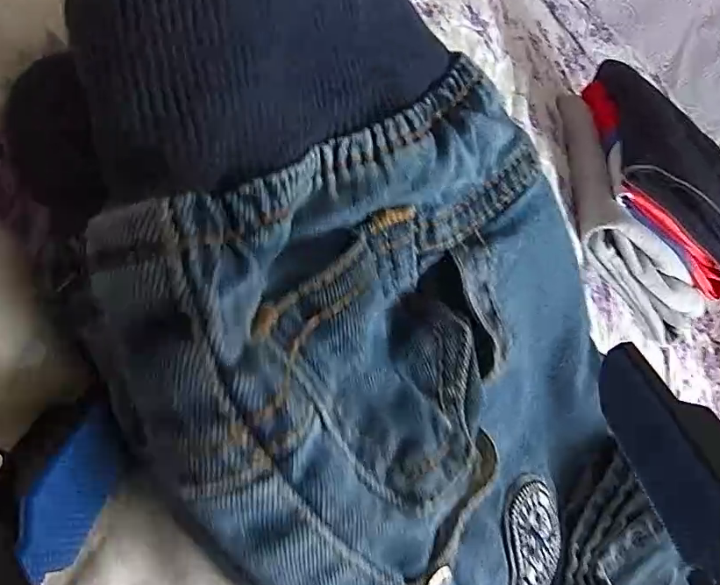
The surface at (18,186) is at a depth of 89 mm.
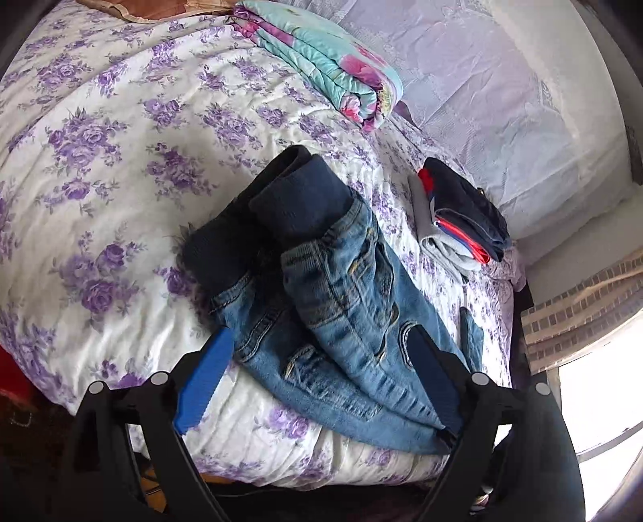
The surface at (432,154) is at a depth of 737 mm.
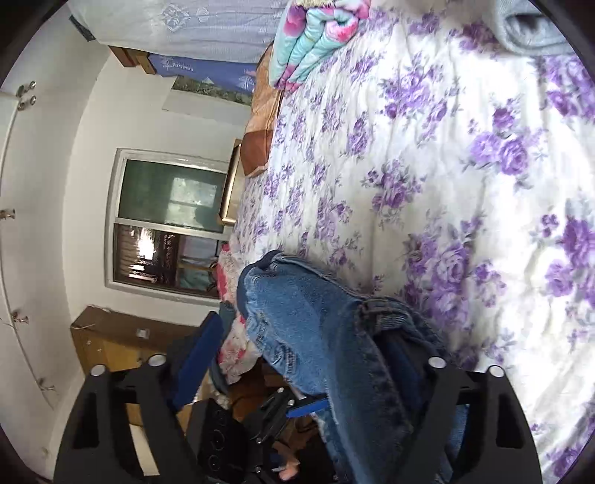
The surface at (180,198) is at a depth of 1641 mm.
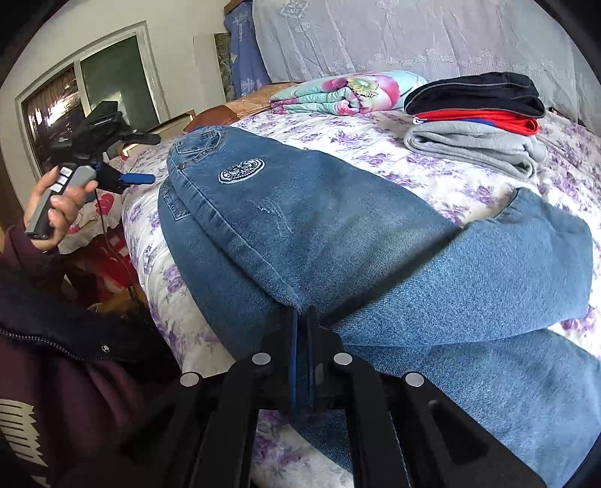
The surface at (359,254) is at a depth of 128 mm.
